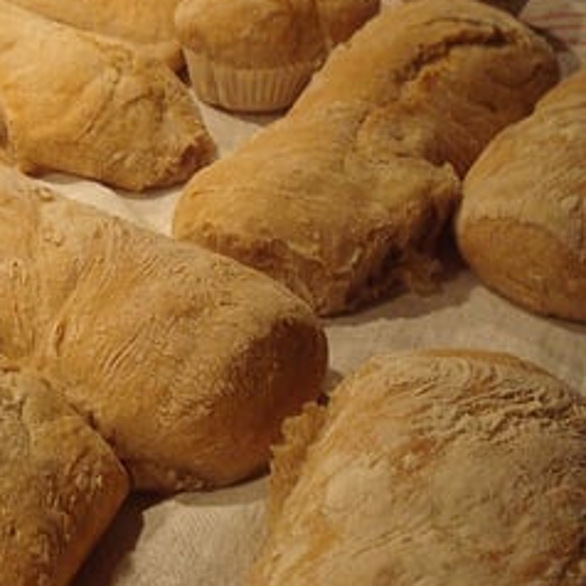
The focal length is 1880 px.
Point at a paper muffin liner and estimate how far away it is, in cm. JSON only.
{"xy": [244, 84], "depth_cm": 88.6}
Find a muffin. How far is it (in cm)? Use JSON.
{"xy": [249, 38], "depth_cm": 86.8}
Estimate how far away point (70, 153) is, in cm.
83.3
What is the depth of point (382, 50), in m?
0.850
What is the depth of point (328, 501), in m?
0.630
